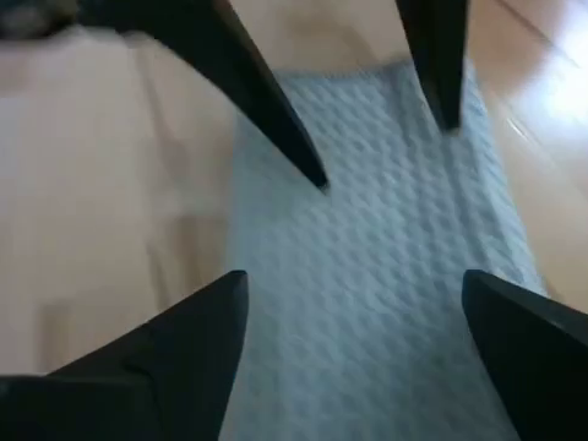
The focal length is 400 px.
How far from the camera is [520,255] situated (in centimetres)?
13.7

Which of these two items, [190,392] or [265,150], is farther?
[265,150]

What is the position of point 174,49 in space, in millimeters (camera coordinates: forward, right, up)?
(101, -29, 42)

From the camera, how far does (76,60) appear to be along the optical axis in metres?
0.23

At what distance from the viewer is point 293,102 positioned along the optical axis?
19.1 cm

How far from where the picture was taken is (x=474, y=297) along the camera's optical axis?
0.321 ft

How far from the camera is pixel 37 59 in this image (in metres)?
0.24

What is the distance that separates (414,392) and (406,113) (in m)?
0.12

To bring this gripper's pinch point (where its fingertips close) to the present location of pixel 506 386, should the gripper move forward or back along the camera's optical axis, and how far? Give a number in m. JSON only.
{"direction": "back", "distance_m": 0.024}

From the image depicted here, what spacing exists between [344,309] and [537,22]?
0.21 metres

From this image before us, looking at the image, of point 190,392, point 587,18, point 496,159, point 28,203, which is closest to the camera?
point 190,392

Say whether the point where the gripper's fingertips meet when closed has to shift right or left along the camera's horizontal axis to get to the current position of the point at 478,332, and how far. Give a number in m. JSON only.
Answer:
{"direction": "right", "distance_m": 0.026}

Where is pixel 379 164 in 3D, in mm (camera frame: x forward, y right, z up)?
(165, 36, 23)

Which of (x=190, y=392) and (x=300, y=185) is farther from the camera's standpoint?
(x=300, y=185)

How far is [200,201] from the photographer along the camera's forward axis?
177mm

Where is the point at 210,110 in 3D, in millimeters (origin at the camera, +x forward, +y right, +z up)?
(204, -41, 55)

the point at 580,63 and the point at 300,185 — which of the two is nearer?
the point at 300,185

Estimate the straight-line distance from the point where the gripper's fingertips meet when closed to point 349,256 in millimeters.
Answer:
40

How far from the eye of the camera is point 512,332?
0.266ft

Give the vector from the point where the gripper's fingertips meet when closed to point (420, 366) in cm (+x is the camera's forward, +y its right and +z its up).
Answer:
(1.7, 2.1, -2.8)

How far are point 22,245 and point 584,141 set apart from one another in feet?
0.83

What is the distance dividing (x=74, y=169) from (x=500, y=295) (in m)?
0.19

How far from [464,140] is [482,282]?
0.09 m

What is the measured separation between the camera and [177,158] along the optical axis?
0.625 feet

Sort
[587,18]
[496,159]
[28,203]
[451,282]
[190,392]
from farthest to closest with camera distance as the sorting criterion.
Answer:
[587,18], [28,203], [496,159], [451,282], [190,392]

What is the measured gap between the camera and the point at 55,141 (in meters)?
0.20

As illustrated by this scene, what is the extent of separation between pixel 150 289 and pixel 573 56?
0.799 ft
